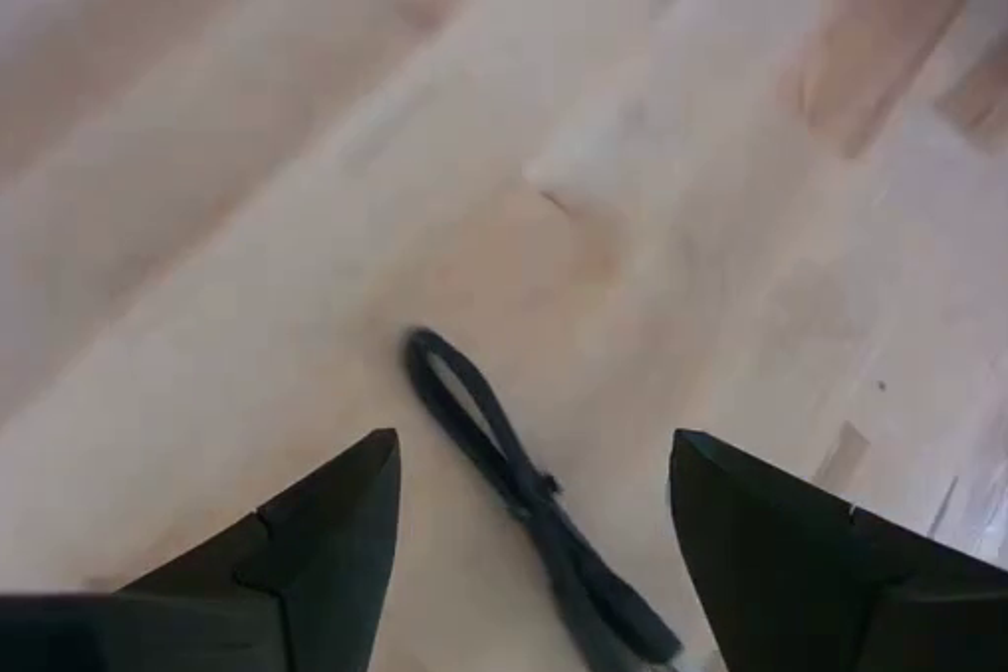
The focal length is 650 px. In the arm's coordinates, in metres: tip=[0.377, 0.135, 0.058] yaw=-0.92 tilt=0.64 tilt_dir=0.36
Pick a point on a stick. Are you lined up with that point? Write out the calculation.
Stick: pixel (540, 514)
Spot straight below the gripper: (473, 486)
Offset right in the image: about 0.016 m
Offset up in the image: about -0.007 m
Image right, in the arm's axes = (cos(yaw), sin(yaw)) = (cos(-0.92), sin(-0.92)) = (0.606, -0.796)
Image up, in the arm's axes = (-sin(yaw), cos(yaw)) = (0.796, 0.606)
Move = offset right * image right + offset up * image up = 0.016 * (0.606, -0.796) + (-0.007) * (0.796, 0.606) = (0.004, -0.017) m
Goal = tip + move = (0.377, 0.135) + (0.004, -0.017) = (0.381, 0.118) m
Distance to move = sqrt(0.004^2 + (-0.017)^2) = 0.017 m
Lined up (within 0.02 m)? 0.017 < 0.02, so yes
